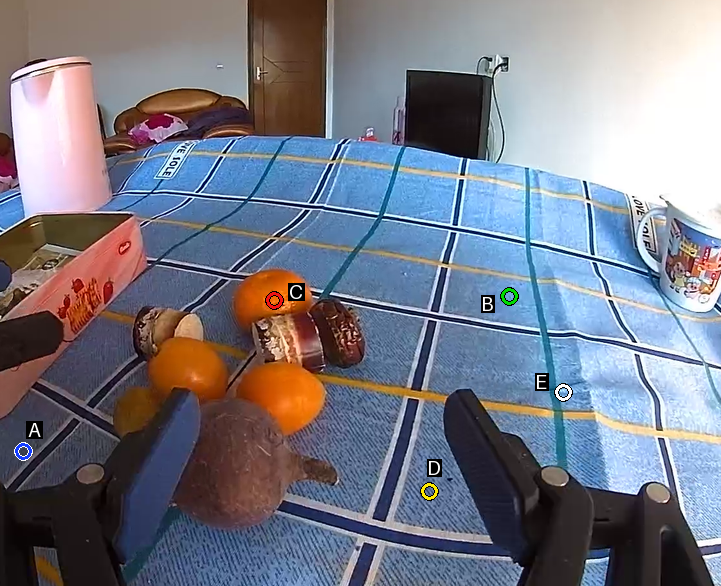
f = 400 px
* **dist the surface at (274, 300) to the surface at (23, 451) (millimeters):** 165
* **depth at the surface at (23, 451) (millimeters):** 131
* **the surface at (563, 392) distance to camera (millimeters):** 198
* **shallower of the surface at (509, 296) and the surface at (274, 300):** surface at (274, 300)
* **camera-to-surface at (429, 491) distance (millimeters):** 150
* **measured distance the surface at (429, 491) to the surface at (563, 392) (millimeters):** 101
